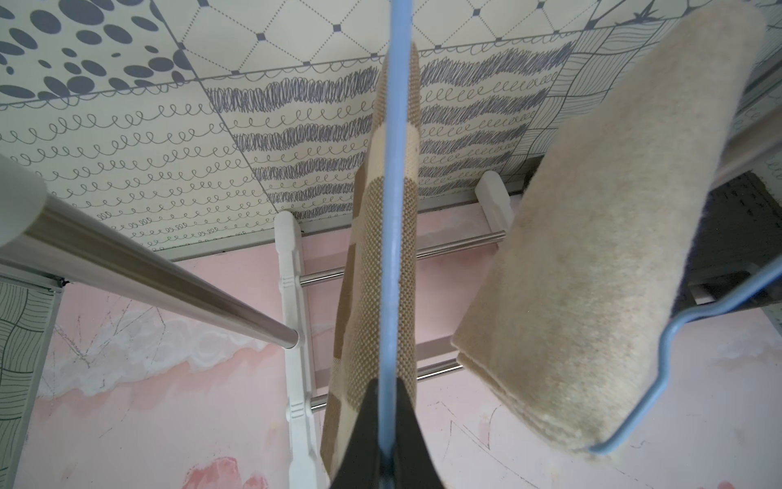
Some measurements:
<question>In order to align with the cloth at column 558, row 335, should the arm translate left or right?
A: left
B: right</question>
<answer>B</answer>
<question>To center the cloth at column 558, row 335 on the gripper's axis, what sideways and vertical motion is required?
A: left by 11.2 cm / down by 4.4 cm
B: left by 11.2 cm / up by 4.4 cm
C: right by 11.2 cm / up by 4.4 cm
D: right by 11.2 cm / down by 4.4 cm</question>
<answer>D</answer>
